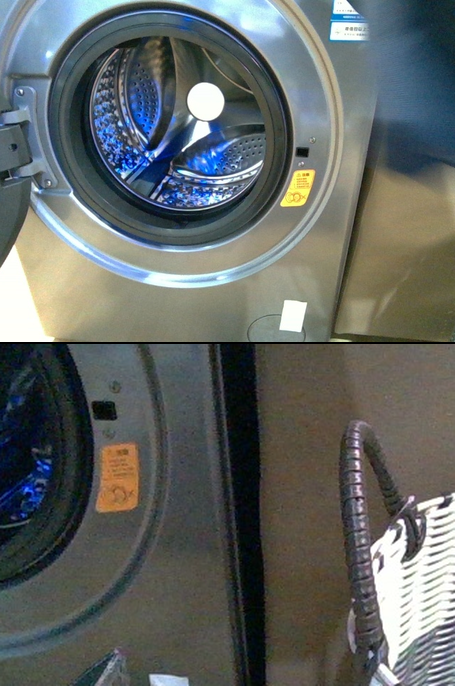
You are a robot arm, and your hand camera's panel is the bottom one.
1. How far should the end effector advance along its axis to be level with the machine at pixel [172, 481]?
0.340 m.
2. Left or right: which way must the jaws travel to line up with the machine at pixel [172, 481]?
Going by the photo, left.
